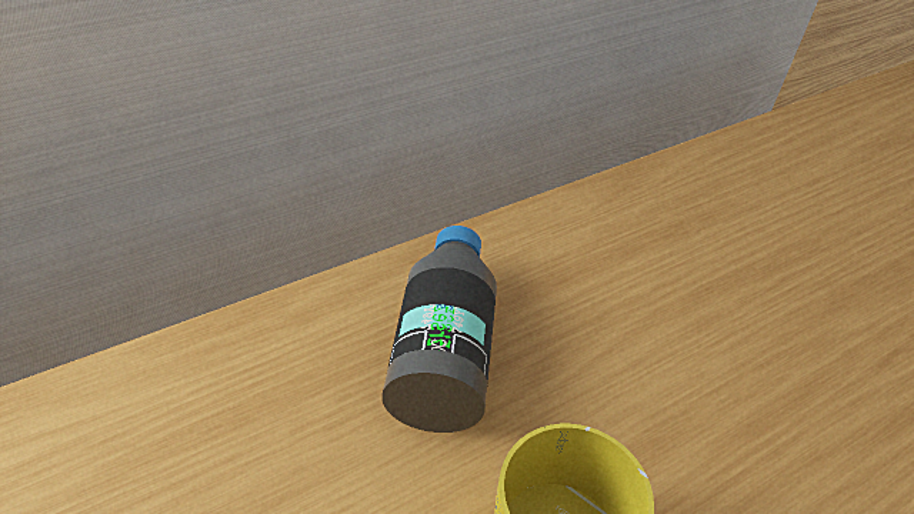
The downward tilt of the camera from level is 45°.
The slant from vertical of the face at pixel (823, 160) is 90°.
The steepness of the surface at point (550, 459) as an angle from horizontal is 88°.
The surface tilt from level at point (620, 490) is 88°.
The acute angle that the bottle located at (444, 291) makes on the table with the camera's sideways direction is 84°.
